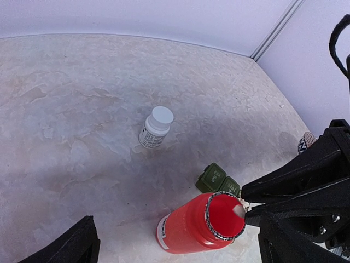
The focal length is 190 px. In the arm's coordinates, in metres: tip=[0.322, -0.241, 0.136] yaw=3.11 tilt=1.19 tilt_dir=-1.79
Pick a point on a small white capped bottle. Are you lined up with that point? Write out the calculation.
Small white capped bottle: at (156, 127)
Spot straight below the gripper: (130, 246)
Offset right in the image ≈ 0.009 m
Offset up in the image ≈ 0.136 m
Image right, in the arm's axes = (cos(yaw), sin(yaw)) = (cos(3.11), sin(3.11)) = (-1.000, 0.032)
Image up, in the arm's axes = (-sin(yaw), cos(yaw)) = (-0.032, -1.000)
Move = offset right * image right + offset up * image up = 0.009 * (-1.000, 0.032) + 0.136 * (-0.032, -1.000) = (-0.013, -0.136) m
Goal = tip + move = (0.322, -0.241) + (-0.013, -0.136) = (0.309, -0.377) m
Distance to move = sqrt((-0.013)^2 + (-0.136)^2) = 0.137 m
Lined up (within 0.02 m)? 0.137 >= 0.02, so no
